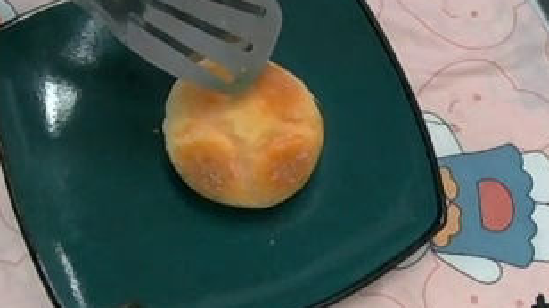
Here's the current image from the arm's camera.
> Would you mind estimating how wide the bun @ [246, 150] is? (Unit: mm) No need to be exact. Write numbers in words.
forty-eight millimetres
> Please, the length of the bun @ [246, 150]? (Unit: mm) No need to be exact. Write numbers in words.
sixty-seven millimetres
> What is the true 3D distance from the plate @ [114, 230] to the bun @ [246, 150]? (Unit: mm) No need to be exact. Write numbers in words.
seventy-three millimetres
